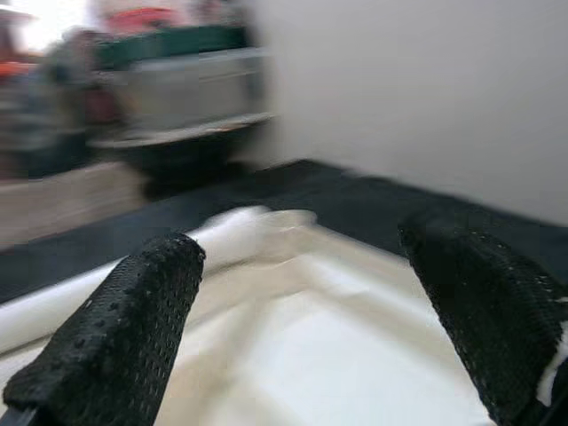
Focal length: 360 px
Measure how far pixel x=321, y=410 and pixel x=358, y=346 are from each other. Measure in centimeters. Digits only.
5.8
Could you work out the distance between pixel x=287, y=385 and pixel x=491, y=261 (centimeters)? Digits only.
20.2
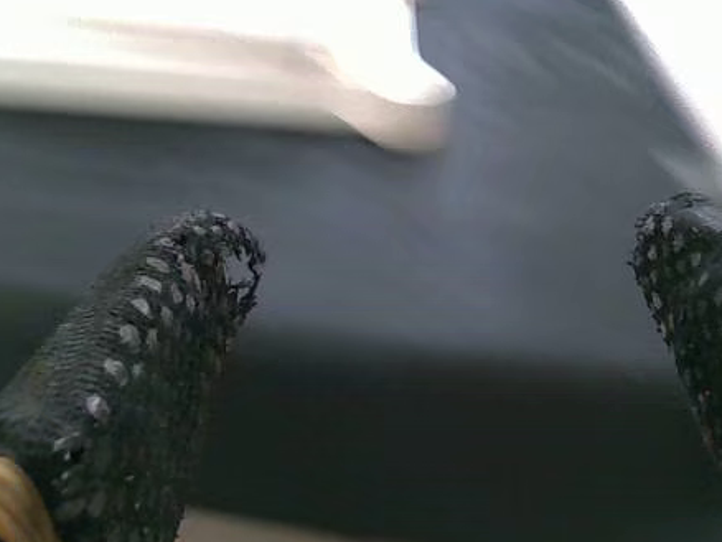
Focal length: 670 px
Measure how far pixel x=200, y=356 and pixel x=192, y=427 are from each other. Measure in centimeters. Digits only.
0.9
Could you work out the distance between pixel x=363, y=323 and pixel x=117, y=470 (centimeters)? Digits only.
19.8
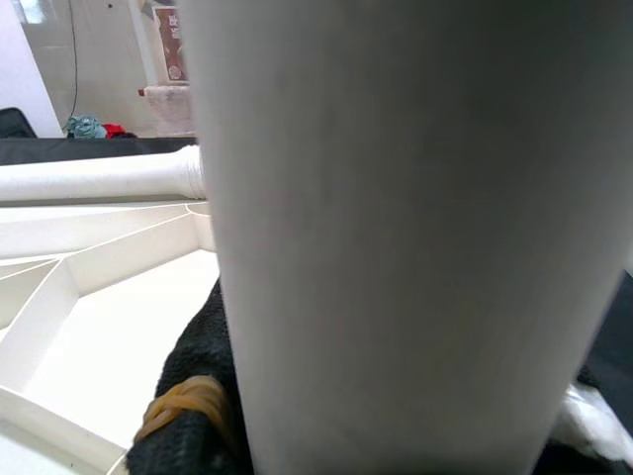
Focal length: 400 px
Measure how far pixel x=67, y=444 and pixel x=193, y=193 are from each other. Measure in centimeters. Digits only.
23.4
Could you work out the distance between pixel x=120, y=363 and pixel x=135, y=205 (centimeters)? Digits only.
18.0
